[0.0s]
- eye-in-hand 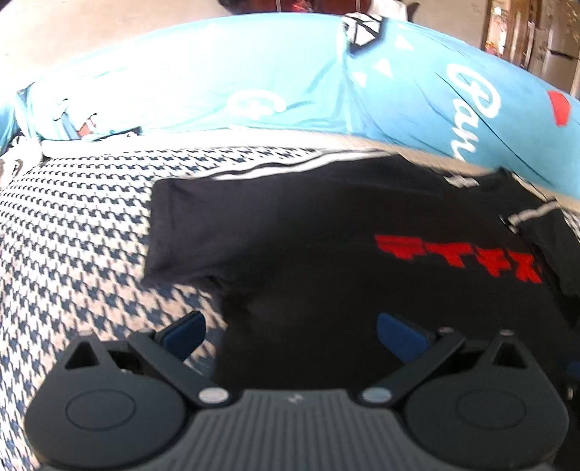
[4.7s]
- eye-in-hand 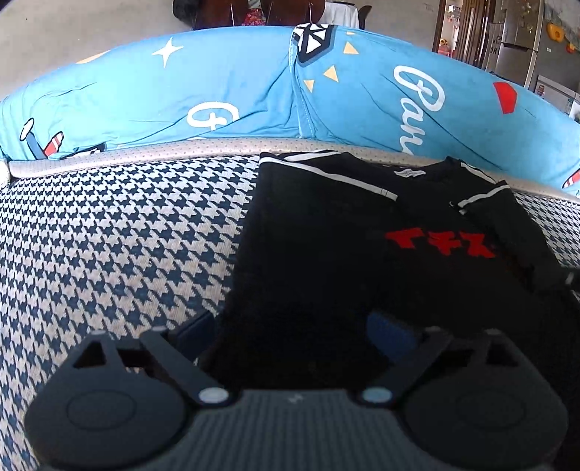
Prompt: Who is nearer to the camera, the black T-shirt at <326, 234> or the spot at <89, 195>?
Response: the black T-shirt at <326, 234>

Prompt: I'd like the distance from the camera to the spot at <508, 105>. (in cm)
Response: 31.8 cm

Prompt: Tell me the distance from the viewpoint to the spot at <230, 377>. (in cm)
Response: 15.6 cm

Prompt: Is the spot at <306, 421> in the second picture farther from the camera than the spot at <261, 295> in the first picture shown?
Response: no

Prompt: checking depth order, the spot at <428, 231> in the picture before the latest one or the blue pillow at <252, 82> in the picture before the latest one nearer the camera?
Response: the spot at <428, 231> in the picture before the latest one

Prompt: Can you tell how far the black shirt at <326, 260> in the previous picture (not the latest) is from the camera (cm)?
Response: 20.2 cm

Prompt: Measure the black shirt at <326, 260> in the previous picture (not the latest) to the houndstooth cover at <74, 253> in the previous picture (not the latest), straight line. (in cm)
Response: 25.5 cm

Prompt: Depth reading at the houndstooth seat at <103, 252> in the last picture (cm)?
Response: 23.1 cm

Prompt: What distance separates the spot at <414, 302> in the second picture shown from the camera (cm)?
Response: 19.6 cm

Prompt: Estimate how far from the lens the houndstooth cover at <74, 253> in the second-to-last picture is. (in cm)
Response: 22.5 cm

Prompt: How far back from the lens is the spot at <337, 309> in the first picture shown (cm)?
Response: 17.7 cm

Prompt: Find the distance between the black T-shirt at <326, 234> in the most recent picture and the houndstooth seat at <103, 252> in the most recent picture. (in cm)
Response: 21.9 cm

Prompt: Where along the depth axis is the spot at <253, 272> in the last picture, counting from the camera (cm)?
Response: 20.9 cm

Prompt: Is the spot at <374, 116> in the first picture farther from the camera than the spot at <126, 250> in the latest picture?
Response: yes

